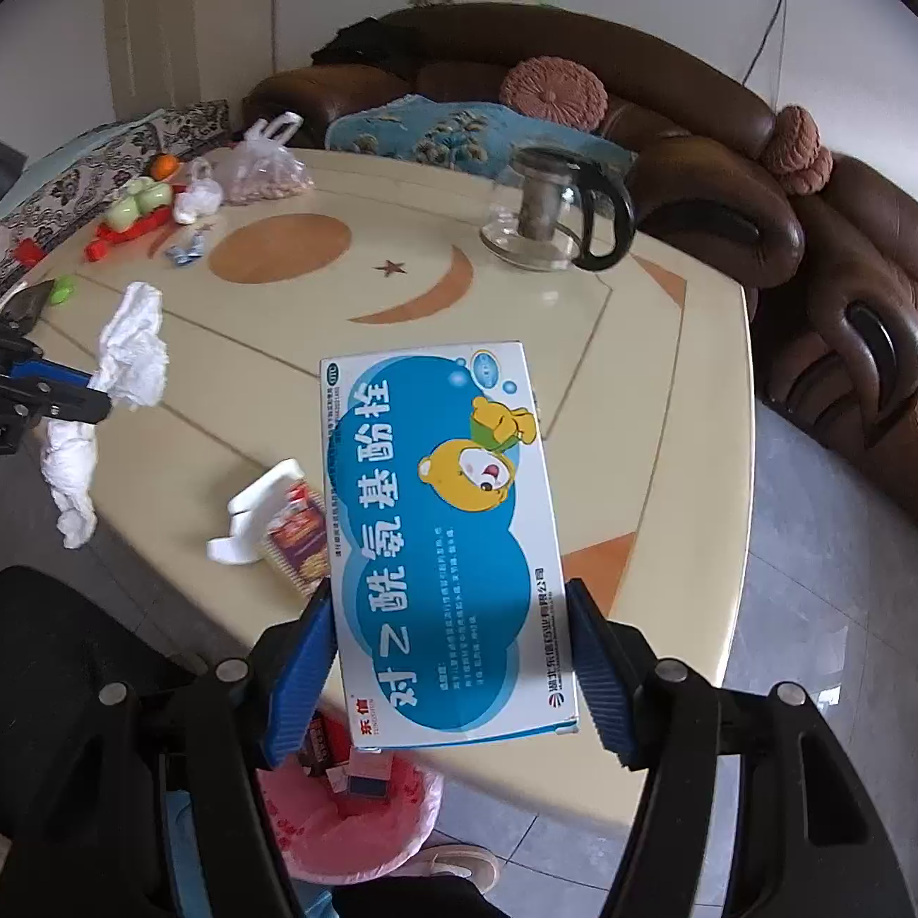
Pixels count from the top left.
Give a pixel on the pink-lined bin, and its distance along the optical axis in centimeters. Don't guess: give "missing" if it isn't shown. Answer: (352, 827), 43.6 cm
Locate a blue-and-white box and estimate the distance from the camera (centimeters). Don't guess: give "missing" if it isn't shown. Answer: (450, 544), 10.7 cm
Can you see the table? Answer: Yep
